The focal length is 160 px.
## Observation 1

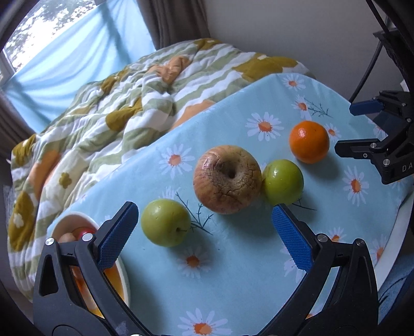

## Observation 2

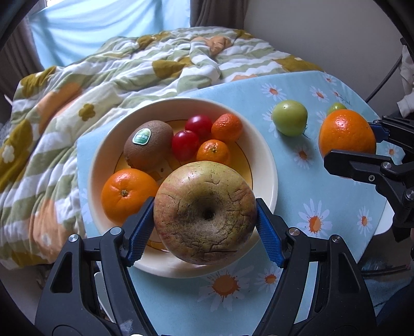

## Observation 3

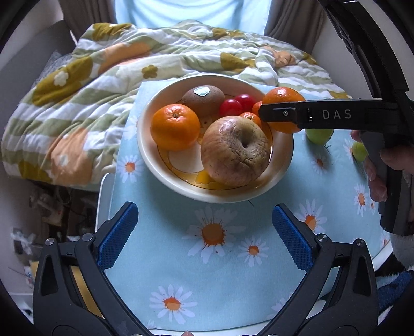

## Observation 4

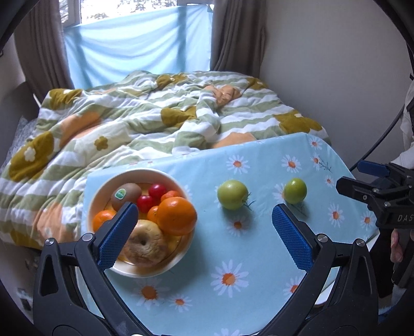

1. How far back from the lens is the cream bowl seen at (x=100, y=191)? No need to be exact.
Close to 25 cm.
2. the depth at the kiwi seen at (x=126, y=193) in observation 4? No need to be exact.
Around 25 cm.
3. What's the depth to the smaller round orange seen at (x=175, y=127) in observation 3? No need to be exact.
16 cm from the camera.
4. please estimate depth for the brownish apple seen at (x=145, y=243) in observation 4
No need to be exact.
About 18 cm.
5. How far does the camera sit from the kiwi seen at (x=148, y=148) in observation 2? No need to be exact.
The depth is 15 cm.
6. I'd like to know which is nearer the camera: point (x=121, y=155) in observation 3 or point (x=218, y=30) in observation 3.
Should be point (x=121, y=155) in observation 3.
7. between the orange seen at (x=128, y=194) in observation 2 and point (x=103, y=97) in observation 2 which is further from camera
Point (x=103, y=97) in observation 2 is further.
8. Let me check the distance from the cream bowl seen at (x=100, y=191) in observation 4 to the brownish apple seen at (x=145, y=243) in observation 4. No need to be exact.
Somewhere around 15 cm.
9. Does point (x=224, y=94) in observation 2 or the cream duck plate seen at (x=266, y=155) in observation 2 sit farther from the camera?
It would be point (x=224, y=94) in observation 2.
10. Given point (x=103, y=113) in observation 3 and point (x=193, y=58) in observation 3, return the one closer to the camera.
Should be point (x=103, y=113) in observation 3.
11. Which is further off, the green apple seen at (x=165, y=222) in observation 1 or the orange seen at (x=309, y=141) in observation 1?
The orange.
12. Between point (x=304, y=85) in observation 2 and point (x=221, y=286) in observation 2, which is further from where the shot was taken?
Point (x=304, y=85) in observation 2 is further.
